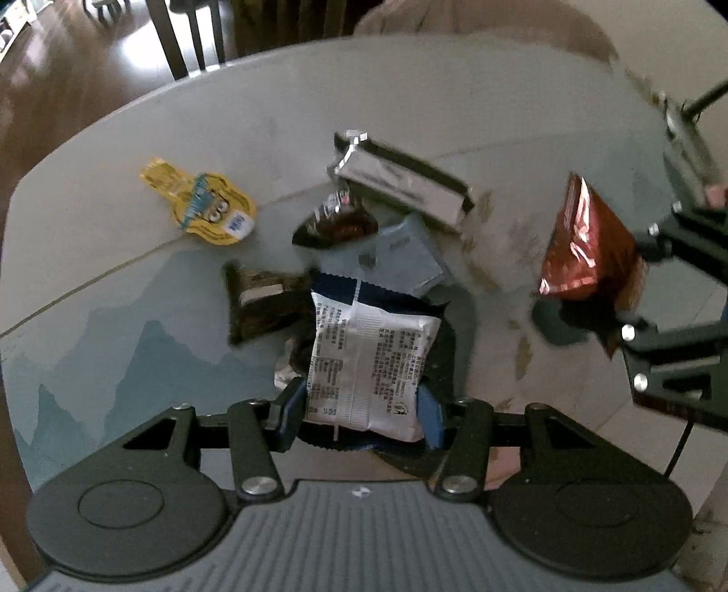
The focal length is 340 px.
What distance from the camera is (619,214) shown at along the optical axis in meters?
0.31

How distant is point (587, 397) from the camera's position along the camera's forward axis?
10.18 inches

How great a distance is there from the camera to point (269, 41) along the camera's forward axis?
3.807 ft

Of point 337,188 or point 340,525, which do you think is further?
point 337,188

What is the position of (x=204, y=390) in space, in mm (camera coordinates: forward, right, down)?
(216, -109, 60)

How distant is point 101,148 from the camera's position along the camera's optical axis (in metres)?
0.23

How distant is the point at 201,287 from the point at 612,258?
262 millimetres

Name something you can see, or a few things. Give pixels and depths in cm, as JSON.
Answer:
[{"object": "light-blue packet", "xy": [401, 259], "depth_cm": 23.0}, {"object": "yellow jelly cup", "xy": [204, 205], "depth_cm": 23.1}, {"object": "silver-black packet", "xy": [405, 181], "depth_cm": 24.4}, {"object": "dark brown packet", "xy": [336, 223], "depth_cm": 21.9}, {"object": "blue mountain-print mat", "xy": [113, 328], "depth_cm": 21.2}]

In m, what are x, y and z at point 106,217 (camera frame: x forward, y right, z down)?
(0.225, -0.216, -0.074)

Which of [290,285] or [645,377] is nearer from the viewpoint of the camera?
[645,377]

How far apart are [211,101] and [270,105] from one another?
0.06 meters

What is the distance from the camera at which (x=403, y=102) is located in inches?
11.17

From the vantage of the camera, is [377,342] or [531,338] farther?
[531,338]

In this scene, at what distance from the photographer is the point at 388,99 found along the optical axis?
0.28 meters

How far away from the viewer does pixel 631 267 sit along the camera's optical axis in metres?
0.14

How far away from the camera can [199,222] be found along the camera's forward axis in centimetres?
22.9

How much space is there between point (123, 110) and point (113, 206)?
0.392 feet
